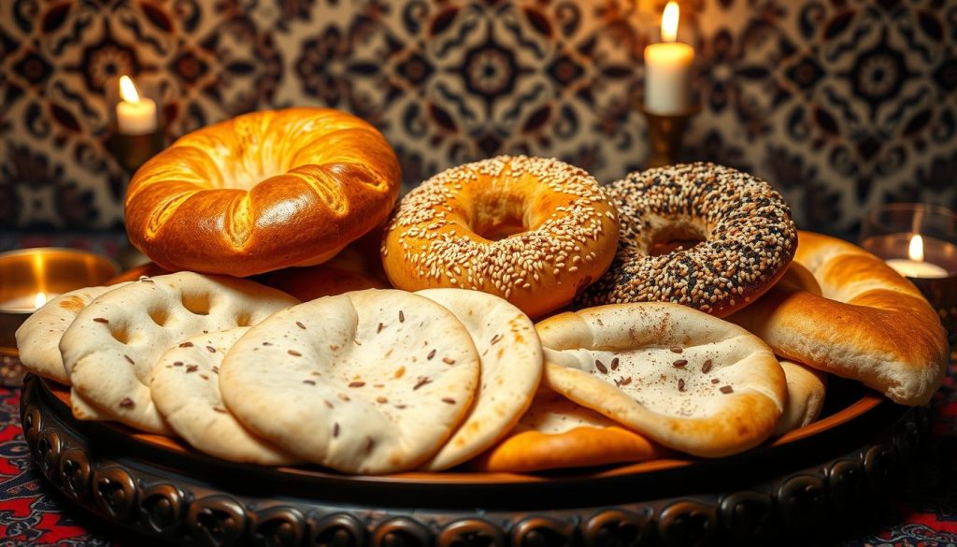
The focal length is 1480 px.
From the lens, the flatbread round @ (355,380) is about 66.6 cm away.
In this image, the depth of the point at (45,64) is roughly 102.0 cm.
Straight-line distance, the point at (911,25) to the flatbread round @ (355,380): 51.3 cm.
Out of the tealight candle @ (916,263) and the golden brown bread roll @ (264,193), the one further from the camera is the tealight candle.
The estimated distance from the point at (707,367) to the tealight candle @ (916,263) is 24.4 cm.
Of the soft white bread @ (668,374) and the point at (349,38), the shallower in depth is the soft white bread @ (668,374).
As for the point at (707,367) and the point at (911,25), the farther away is the point at (911,25).
